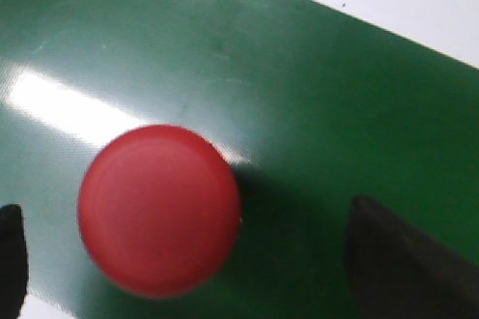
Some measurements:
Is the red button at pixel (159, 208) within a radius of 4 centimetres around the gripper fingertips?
Yes.

